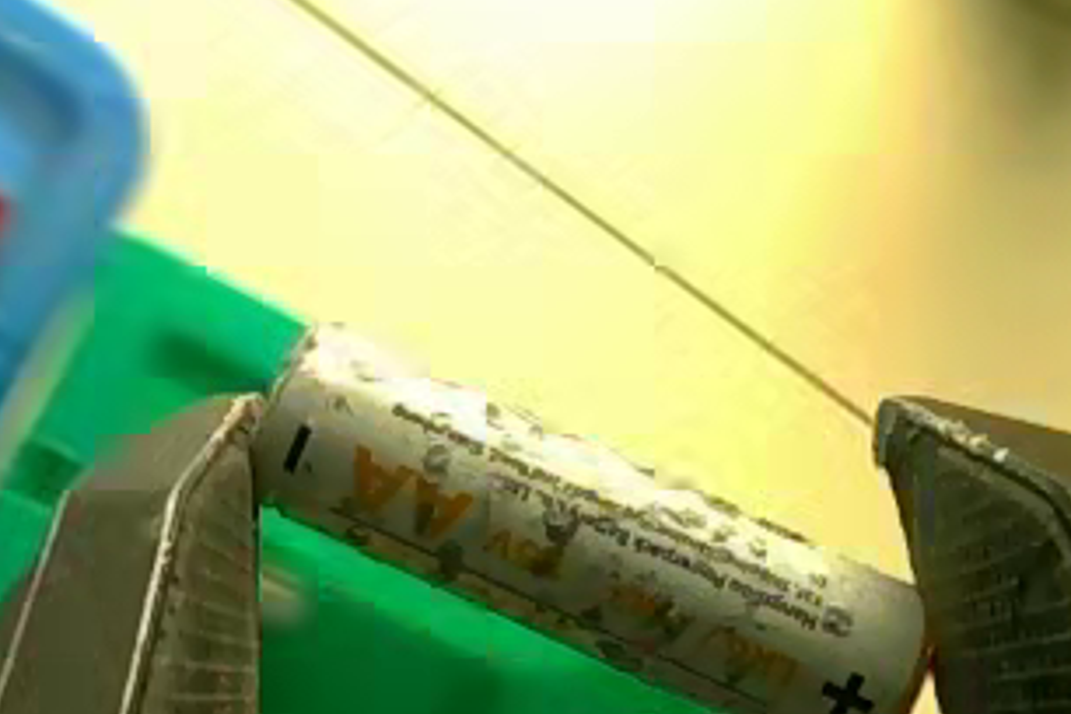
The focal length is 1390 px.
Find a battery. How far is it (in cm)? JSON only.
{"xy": [635, 568], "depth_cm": 9.5}
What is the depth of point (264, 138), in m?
0.280
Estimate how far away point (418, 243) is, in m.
0.291
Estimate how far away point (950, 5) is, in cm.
39.8
